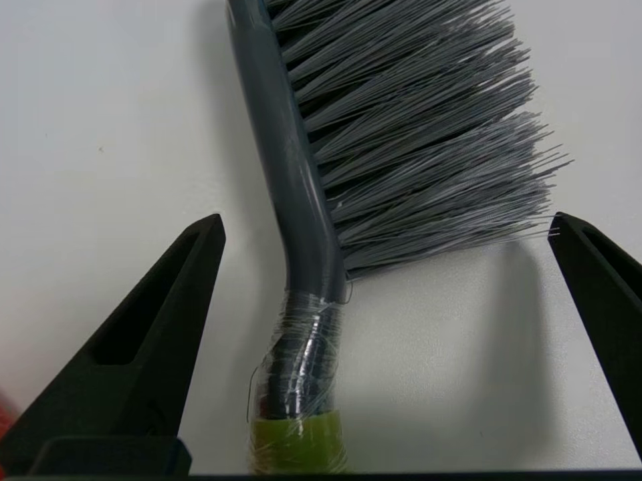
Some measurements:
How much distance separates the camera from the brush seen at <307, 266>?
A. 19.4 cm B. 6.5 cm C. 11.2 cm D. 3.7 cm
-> C.
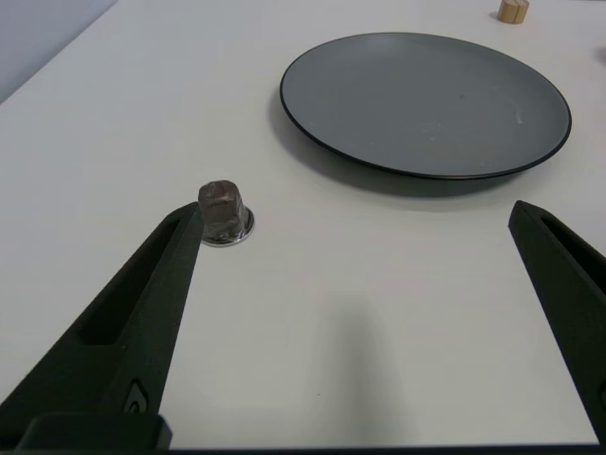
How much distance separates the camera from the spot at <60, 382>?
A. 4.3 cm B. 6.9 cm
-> B.
